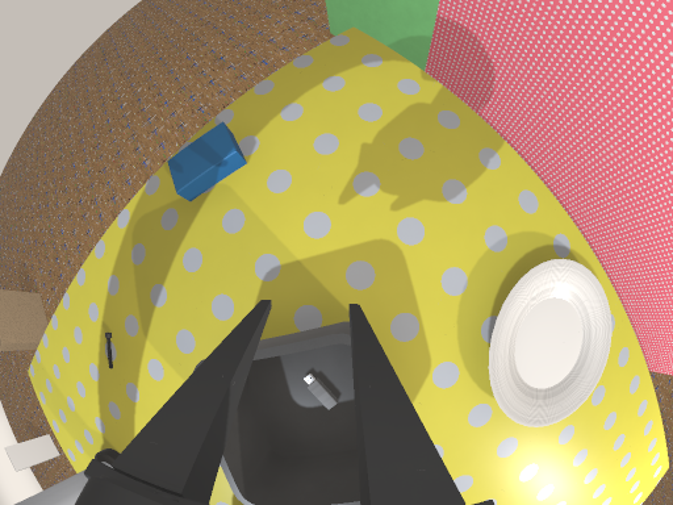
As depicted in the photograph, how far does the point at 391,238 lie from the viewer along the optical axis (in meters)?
0.231

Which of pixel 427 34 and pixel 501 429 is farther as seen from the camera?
pixel 427 34

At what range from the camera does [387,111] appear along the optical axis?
25.1cm

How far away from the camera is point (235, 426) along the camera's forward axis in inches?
6.72

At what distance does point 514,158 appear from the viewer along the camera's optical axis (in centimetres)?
23.1

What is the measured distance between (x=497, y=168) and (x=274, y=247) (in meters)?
0.224

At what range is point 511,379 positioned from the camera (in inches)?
7.53

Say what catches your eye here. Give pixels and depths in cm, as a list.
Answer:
- bolt (109, 349): 23.6 cm
- plug (321, 391): 20.5 cm
- bin (295, 424): 21.0 cm
- plate (550, 343): 19.6 cm
- block (205, 162): 23.2 cm

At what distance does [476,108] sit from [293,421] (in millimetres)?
604

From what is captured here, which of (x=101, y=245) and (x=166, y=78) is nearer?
(x=101, y=245)

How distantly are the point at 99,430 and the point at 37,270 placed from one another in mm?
2439

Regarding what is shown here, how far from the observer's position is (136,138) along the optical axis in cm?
137.5

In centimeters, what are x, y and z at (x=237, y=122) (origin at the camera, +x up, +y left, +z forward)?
(14.0, 10.7, 26.7)

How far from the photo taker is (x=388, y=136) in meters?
0.247

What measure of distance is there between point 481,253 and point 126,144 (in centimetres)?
203.6

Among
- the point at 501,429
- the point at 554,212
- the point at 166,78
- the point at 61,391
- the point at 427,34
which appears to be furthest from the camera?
the point at 166,78

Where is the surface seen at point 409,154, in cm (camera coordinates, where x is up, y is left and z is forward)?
(9.1, -6.8, 24.2)

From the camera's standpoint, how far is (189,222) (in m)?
0.253
